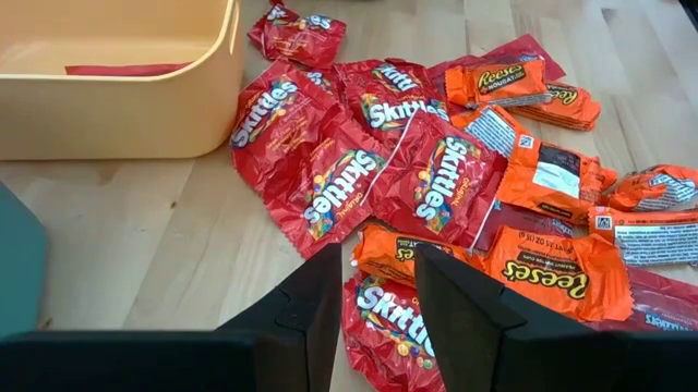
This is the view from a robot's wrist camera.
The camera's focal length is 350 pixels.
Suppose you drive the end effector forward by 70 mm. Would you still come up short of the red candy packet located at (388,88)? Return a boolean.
true
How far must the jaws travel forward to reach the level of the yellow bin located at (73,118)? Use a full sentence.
The fingertips would draw even with the yellow bin located at (73,118) after a forward move of 8.8 cm.
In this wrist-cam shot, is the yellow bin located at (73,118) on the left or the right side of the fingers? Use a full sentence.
To bring the tool in line with the yellow bin located at (73,118), nudge it left.
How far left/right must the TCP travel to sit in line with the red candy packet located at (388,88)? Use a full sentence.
To line the gripper up with the red candy packet located at (388,88), it needs to move 1.5 cm right.
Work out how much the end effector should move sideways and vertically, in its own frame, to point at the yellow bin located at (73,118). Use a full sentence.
The alignment correction needed for the yellow bin located at (73,118) in the gripper's own frame is 15.5 cm left and 3.3 cm up.
